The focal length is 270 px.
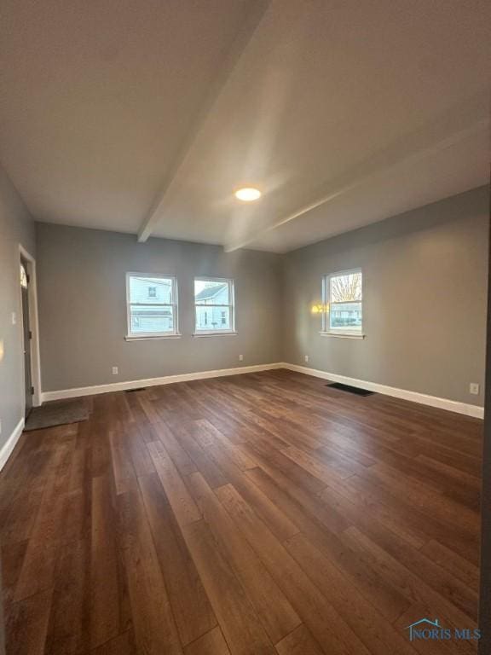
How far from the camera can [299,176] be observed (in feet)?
9.45

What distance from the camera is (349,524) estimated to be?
1.63 m

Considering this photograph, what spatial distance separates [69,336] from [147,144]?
10.9 ft

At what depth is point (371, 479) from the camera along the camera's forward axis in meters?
2.06

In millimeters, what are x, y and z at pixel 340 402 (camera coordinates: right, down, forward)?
(1370, 1087, 3875)

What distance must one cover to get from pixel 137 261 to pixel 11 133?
271 centimetres

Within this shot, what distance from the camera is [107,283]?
4598 mm

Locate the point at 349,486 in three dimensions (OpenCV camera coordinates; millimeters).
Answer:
(764, 1173, 1983)

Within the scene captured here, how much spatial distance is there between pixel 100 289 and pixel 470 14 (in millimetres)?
4894

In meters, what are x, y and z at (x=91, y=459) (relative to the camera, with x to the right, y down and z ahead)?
(-1.40, 1.20, 2.45)

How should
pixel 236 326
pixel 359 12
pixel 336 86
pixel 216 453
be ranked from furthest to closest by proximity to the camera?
pixel 236 326 > pixel 216 453 > pixel 336 86 > pixel 359 12

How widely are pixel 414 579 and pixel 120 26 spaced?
123 inches

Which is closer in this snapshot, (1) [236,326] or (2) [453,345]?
(2) [453,345]

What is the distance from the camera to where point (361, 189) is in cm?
313

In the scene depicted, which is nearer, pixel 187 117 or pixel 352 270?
pixel 187 117

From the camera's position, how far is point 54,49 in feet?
4.94

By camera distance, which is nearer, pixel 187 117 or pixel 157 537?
pixel 157 537

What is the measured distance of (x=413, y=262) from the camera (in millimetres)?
3793

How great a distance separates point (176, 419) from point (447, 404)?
349 centimetres

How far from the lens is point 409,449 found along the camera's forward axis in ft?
8.29

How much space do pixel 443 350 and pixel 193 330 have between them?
4.09m

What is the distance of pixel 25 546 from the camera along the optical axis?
59.0 inches

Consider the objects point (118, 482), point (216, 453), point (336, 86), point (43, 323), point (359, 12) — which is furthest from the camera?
point (43, 323)
